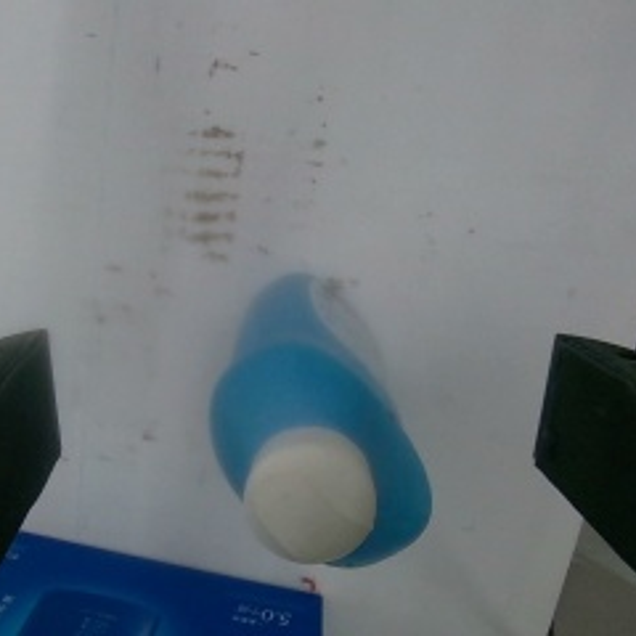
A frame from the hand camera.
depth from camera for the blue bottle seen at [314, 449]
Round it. I'd say 14 cm.
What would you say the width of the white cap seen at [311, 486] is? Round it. Something like 3 cm.
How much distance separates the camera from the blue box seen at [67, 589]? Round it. 33 cm from the camera.
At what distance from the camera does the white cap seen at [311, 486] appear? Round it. Estimated at 14 cm.
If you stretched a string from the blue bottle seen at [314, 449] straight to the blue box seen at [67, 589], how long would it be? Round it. Roughly 25 cm.
